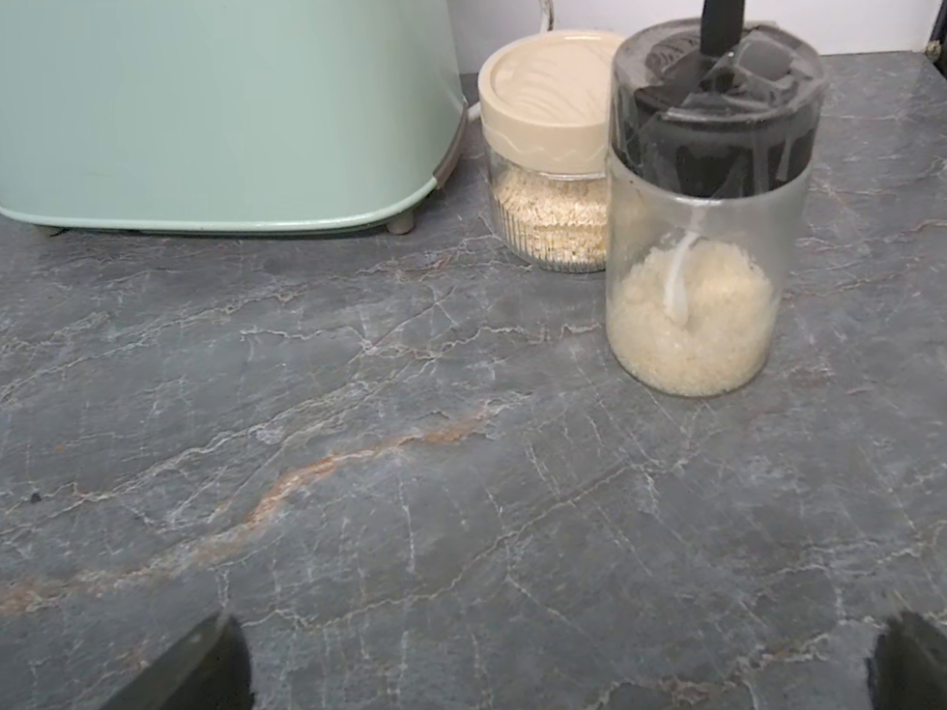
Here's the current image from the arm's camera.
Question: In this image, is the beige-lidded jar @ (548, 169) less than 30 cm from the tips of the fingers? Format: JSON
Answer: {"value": true}

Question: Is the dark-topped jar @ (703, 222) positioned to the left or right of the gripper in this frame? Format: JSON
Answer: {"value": "right"}

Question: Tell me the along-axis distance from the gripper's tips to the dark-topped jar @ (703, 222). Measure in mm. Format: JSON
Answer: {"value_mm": 115}

